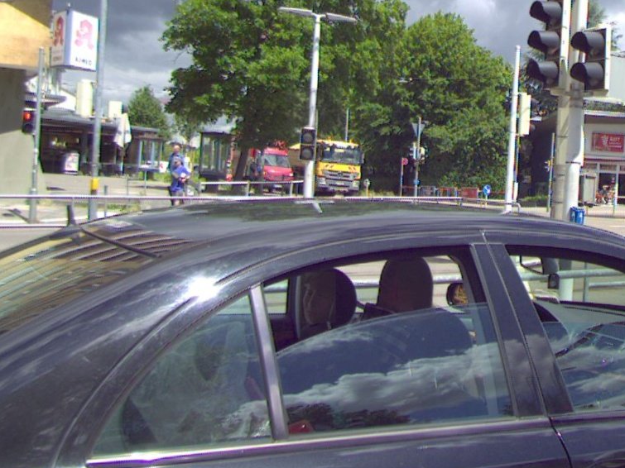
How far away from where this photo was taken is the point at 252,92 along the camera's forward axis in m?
32.2

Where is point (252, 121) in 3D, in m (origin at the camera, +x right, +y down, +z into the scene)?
(-2.24, -4.21, 31.96)

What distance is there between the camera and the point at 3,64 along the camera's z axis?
83.1 ft

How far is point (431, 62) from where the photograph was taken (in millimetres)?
63185

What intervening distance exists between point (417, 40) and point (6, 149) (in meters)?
43.3

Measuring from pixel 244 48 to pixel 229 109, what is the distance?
18.5ft

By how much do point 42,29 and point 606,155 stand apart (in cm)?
4305

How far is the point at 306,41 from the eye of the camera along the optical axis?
2949 centimetres

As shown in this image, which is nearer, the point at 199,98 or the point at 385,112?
the point at 199,98

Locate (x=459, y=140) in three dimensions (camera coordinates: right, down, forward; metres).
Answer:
(10.82, -6.54, 58.41)

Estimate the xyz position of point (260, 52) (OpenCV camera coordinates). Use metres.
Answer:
(-1.78, -6.29, 29.55)

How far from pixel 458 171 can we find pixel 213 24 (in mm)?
32979

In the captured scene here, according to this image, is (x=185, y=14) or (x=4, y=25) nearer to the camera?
(x=4, y=25)

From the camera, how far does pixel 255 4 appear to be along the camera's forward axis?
29.5m

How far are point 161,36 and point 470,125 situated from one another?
32434mm

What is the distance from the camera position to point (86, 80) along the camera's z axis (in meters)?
14.6

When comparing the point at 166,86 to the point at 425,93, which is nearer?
the point at 166,86

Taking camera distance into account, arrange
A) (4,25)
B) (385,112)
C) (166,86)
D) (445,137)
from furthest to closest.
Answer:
(385,112) > (445,137) > (166,86) > (4,25)

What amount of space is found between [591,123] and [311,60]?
34362 mm

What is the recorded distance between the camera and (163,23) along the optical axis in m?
30.6

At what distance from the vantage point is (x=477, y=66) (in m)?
61.5

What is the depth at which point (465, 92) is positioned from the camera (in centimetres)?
6254

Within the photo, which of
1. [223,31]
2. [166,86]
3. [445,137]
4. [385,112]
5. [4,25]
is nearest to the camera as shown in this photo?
[4,25]
